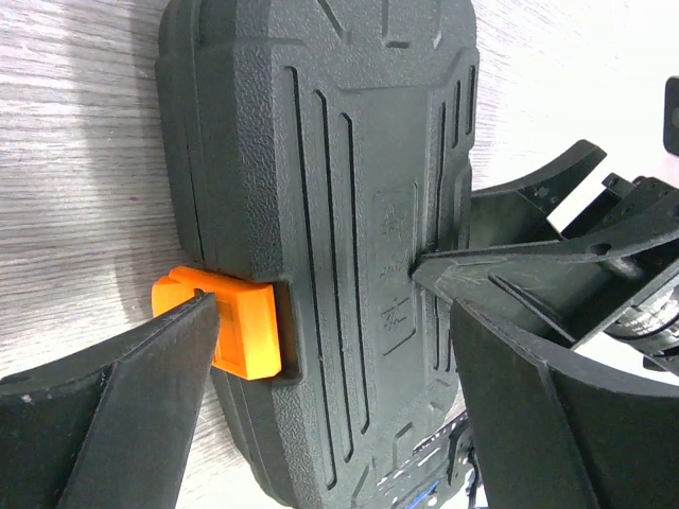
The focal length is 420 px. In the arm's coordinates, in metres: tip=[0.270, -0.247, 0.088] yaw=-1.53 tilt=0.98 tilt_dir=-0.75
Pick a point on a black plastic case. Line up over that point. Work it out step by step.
Black plastic case: at (319, 116)
Where the gripper would land: (321, 299)
Error right in the picture: about 0.003 m
Error up in the picture: about 0.064 m
Picture right, in the arm's axes = (cos(yaw), sin(yaw)) = (cos(-1.53), sin(-1.53)) = (0.041, -0.999)
Picture up, in the arm's axes = (-sin(yaw), cos(yaw)) = (0.999, 0.041)
Move = error right * picture right + error up * picture up = 0.003 * (0.041, -0.999) + 0.064 * (0.999, 0.041) = (0.064, 0.000) m
Goal = tip + move = (0.270, -0.247) + (0.064, 0.000) = (0.334, -0.247) m
Length of the move = sqrt(0.064^2 + 0.000^2) = 0.064 m
Already lined up (within 0.02 m)? 0.064 >= 0.02, so no
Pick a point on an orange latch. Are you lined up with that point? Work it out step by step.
Orange latch: at (248, 350)
Where the gripper would land: (321, 299)
Error right in the picture: about -0.026 m
Error up in the picture: about -0.015 m
Picture right, in the arm's axes = (cos(yaw), sin(yaw)) = (cos(-1.53), sin(-1.53)) = (0.041, -0.999)
Picture up, in the arm's axes = (-sin(yaw), cos(yaw)) = (0.999, 0.041)
Move = error right * picture right + error up * picture up = -0.026 * (0.041, -0.999) + (-0.015) * (0.999, 0.041) = (-0.016, 0.025) m
Goal = tip + move = (0.270, -0.247) + (-0.016, 0.025) = (0.254, -0.222) m
Length of the move = sqrt((-0.016)^2 + 0.025^2) = 0.030 m
Lined up (within 0.02 m)? 0.030 >= 0.02, so no
